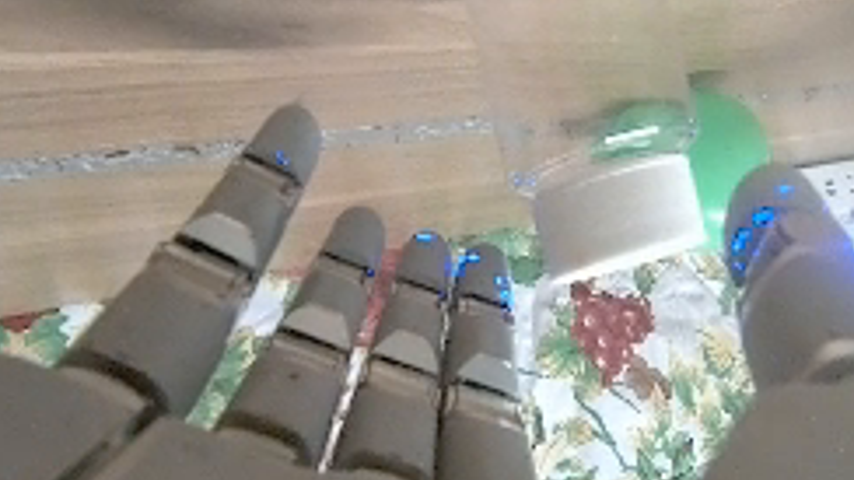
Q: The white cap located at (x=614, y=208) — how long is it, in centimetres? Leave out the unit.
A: 3.3
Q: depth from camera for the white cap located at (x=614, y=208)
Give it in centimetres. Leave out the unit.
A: 16.2
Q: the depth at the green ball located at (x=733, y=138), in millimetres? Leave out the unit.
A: 335
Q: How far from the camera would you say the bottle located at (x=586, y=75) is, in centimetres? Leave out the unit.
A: 16.5
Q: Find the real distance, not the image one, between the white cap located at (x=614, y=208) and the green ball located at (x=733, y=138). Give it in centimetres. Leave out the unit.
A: 19.5
